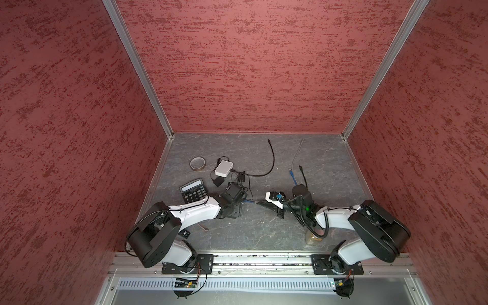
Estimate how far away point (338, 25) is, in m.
0.783
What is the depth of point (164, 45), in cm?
84.6
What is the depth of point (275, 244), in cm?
80.6
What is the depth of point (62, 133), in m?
0.550
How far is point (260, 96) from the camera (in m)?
1.044
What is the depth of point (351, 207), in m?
0.535
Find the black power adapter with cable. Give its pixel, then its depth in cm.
(218, 181), 99.0 cm
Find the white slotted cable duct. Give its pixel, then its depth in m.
(206, 285), 0.712 m
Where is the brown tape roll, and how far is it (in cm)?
(197, 163), 108.4 cm
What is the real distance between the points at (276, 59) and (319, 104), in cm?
39.1
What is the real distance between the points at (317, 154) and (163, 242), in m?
0.963
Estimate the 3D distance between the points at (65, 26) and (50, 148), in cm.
37.8
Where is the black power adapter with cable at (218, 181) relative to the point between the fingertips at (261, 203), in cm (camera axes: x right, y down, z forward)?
-22.1, -7.1, 15.5
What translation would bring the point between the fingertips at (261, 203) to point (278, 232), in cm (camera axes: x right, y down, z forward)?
7.7, 13.4, 0.5
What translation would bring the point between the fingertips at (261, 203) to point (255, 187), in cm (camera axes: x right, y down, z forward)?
-2.2, -4.1, 14.7
